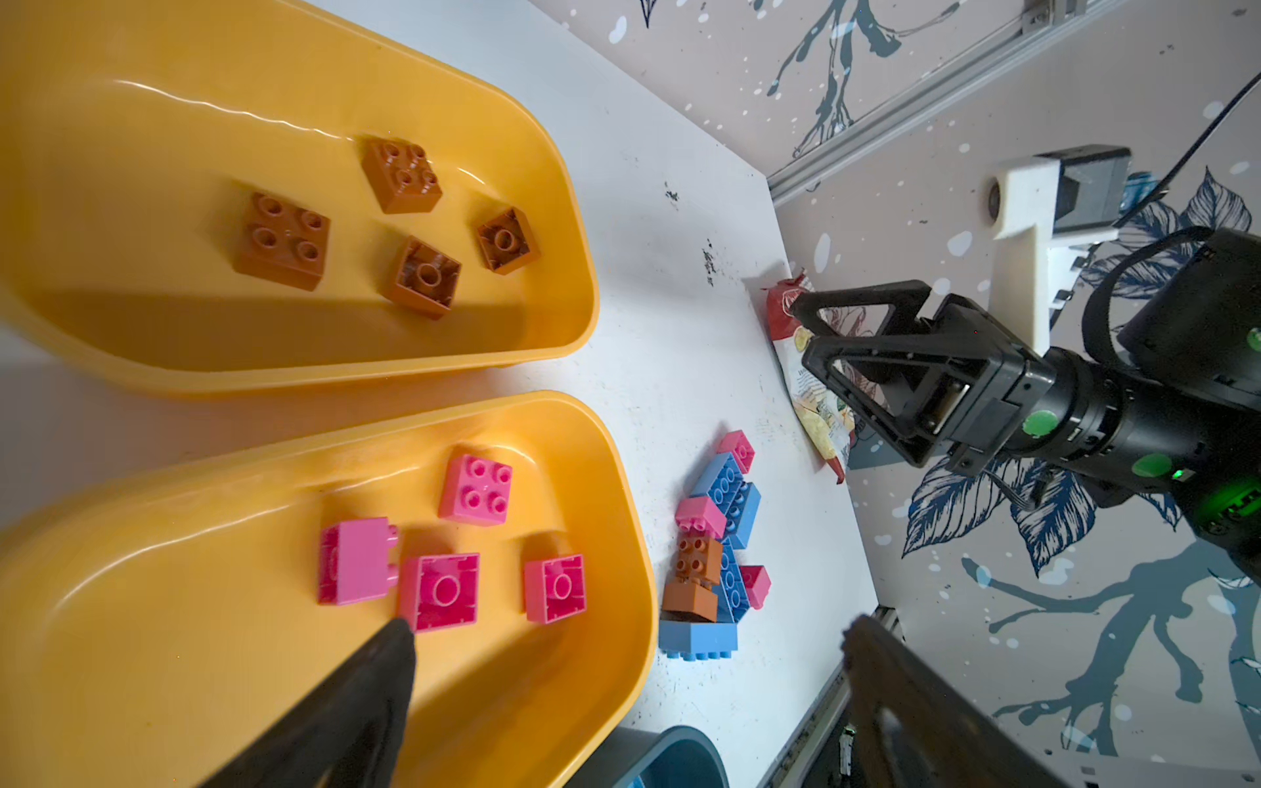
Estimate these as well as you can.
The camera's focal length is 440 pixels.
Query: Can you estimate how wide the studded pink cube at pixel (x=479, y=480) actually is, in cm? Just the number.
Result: 3.4
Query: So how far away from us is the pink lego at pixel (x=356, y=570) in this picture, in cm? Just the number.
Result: 18.6
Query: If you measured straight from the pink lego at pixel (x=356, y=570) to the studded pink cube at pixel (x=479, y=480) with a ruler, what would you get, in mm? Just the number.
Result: 73
